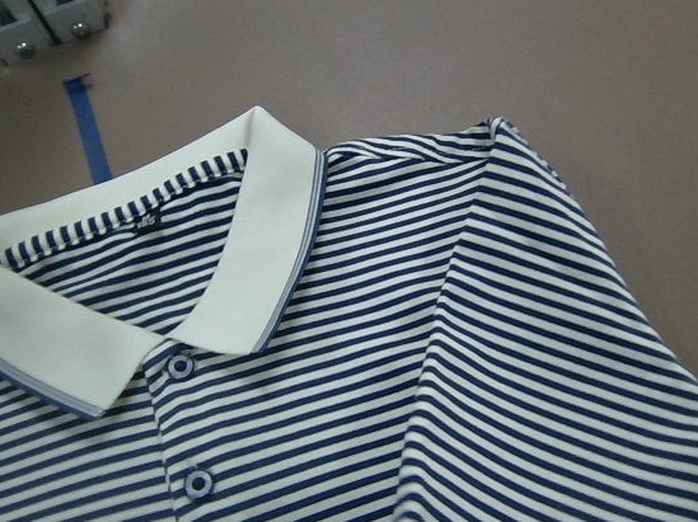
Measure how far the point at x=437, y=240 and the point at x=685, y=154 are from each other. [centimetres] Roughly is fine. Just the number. 13
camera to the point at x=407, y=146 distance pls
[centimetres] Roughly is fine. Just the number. 29
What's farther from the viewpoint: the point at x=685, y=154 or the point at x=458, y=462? point at x=685, y=154
